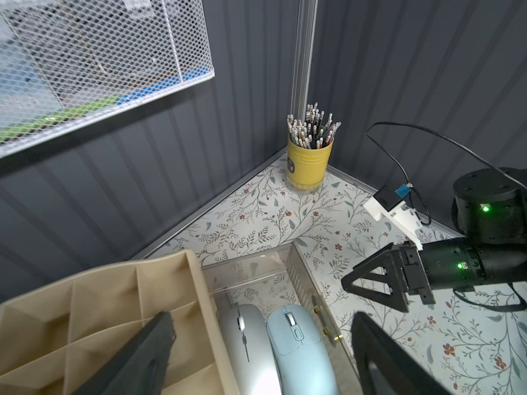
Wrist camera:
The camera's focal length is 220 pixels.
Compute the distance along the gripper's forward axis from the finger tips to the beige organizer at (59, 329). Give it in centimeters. Depth-wise, along the approach, the beige organizer at (59, 329) lies in front of the fingers by 7.3 centimeters.
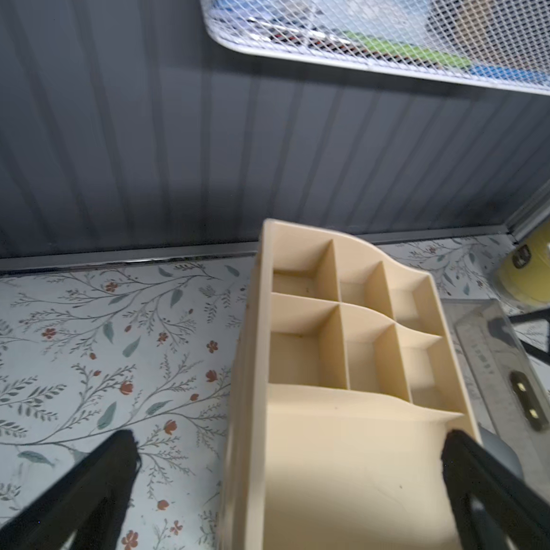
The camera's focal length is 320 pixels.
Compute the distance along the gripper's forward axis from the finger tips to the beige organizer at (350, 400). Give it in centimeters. Depth-wise, along the approach, the beige organizer at (350, 400) lies in front of the fingers by 7.2 centimeters.
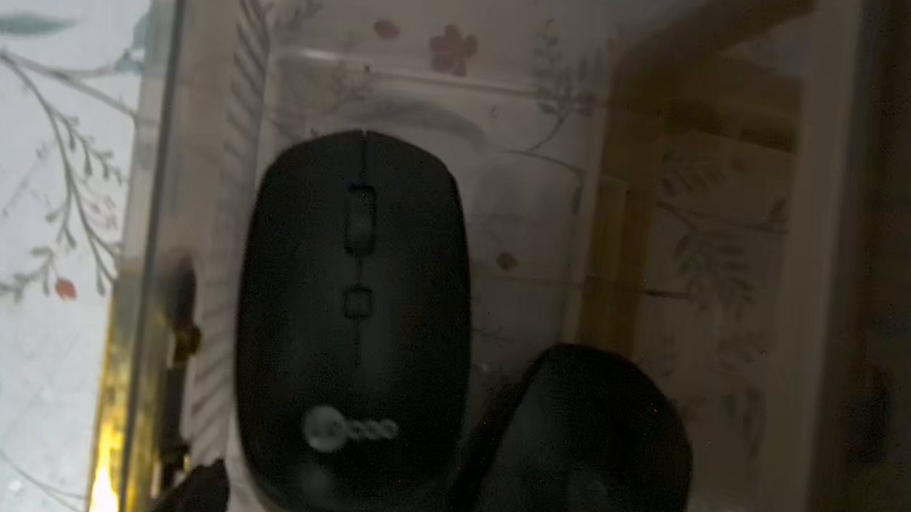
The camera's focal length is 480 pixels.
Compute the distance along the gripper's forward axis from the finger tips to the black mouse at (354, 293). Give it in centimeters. Depth-wise, along the approach, the black mouse at (354, 293) lies in front of the fingers by 3.4 centimeters.
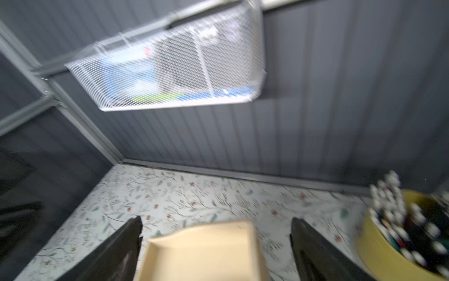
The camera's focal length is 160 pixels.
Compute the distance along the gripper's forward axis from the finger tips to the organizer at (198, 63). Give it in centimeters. Depth-wise, along the approach, the organizer at (198, 63) lies in front of the fingers by 20.8 centimeters.
